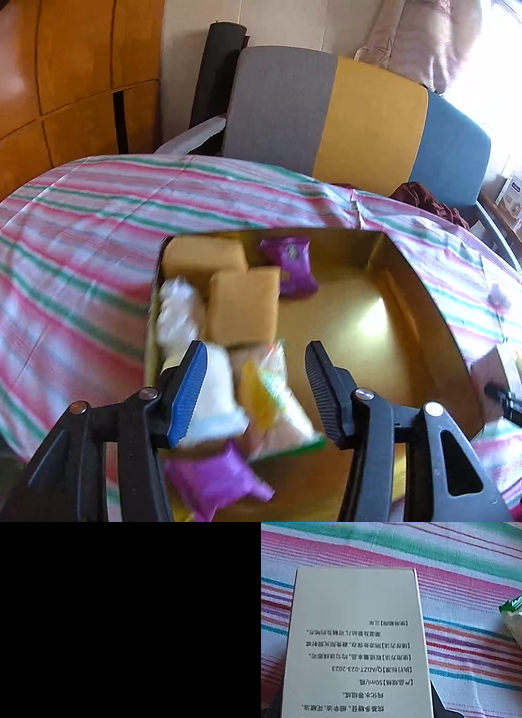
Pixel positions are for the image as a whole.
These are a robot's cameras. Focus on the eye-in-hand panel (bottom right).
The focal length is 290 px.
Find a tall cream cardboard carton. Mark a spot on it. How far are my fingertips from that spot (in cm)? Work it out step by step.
Where the fingertips would meet: at (357, 689), depth ≈ 12.9 cm
Tall cream cardboard carton: at (357, 647), depth ≈ 10.0 cm
Ahead = object depth − fingertip depth = 10.0 − 12.9 = -2.9 cm
Right of the fingertips ≈ 0.0 cm
Down from the fingertips ≈ -2.3 cm
Straight-line distance = √(ahead² + right² + down²) = √((-2.9)² + 0.0² + (-2.3)²) = 3.7 cm
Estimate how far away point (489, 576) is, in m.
0.180
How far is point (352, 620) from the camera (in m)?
0.105
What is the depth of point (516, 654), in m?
0.150
